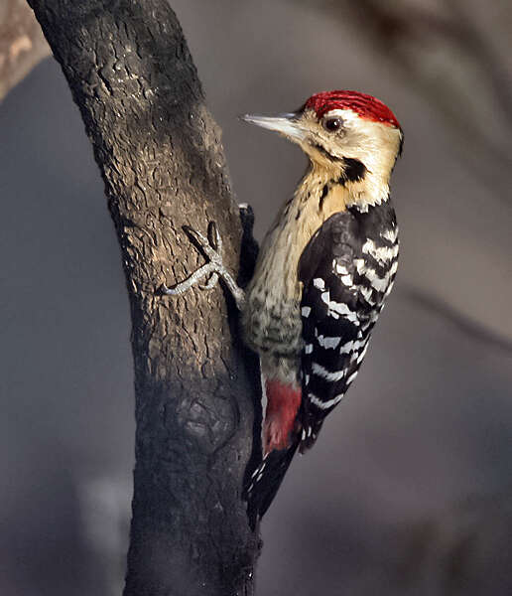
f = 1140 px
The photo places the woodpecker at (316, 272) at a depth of 39.8 centimetres.
